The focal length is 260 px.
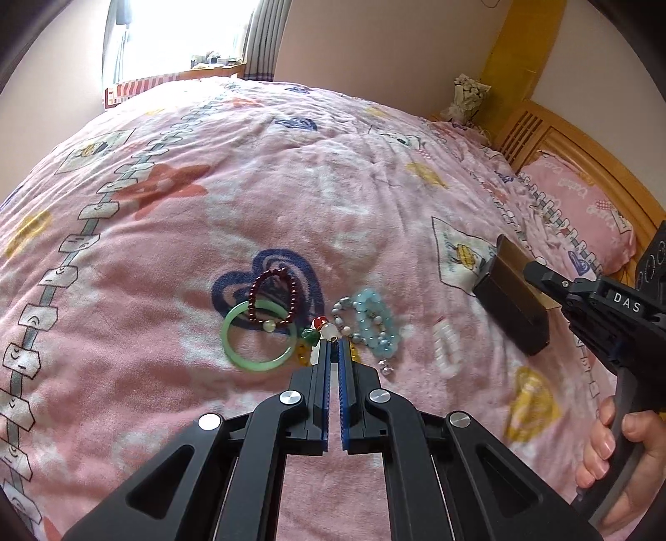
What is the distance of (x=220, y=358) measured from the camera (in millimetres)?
208

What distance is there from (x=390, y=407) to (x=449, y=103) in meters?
2.102

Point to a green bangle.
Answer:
(233, 354)

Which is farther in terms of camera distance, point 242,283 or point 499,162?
point 499,162

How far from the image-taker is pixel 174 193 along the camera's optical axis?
1.055ft

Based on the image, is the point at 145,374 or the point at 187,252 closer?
the point at 145,374

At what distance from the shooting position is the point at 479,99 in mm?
1275

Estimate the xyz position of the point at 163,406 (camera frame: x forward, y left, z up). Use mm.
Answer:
(160, 145, -113)

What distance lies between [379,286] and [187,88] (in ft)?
3.830

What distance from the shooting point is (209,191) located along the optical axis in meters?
0.336

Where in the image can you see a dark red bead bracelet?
(256, 292)

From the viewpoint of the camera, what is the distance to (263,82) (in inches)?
38.69

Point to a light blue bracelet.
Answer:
(375, 321)

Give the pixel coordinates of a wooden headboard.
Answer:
(542, 137)

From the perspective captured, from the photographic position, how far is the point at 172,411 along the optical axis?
160mm

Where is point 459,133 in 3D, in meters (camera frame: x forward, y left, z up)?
(1.159, -0.698, 0.774)

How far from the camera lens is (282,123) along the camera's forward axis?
2.000ft

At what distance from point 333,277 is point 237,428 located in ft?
0.792

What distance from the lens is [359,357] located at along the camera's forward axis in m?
0.253

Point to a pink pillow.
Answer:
(584, 208)

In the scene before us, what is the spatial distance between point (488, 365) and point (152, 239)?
0.451 metres

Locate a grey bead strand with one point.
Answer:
(339, 310)
